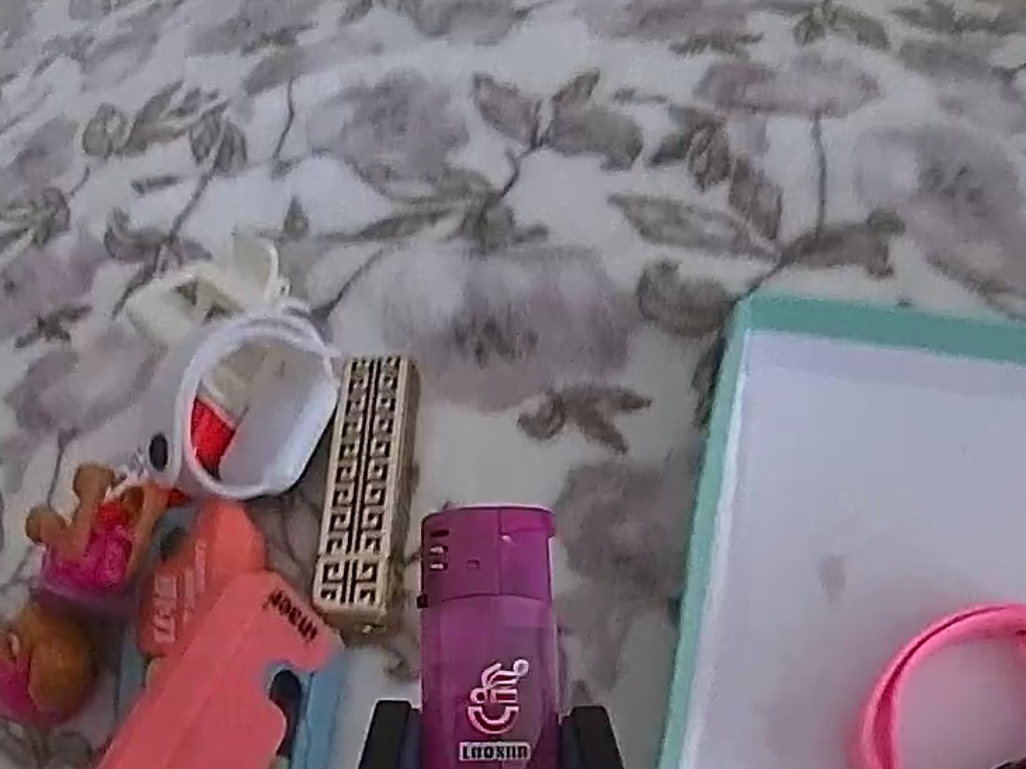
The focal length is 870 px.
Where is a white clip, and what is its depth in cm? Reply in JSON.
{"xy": [253, 267], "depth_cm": 26.9}
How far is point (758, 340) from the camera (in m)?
0.227
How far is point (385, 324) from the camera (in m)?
0.275
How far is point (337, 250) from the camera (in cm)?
28.7
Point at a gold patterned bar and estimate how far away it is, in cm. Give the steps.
Position in the image: (368, 539)
Endpoints: (323, 492), (410, 498)
Apparent span = √((410 − 323)² + (498 − 492)²) = 87 px
Real span ≈ 2.4 cm
Distance from the camera = focal length × real span / apparent span = 870 × 2.4 / 87 = 24.0 cm
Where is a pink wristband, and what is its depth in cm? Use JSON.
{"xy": [971, 736], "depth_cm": 18.2}
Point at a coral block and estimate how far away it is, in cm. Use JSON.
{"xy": [207, 707], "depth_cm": 18.1}
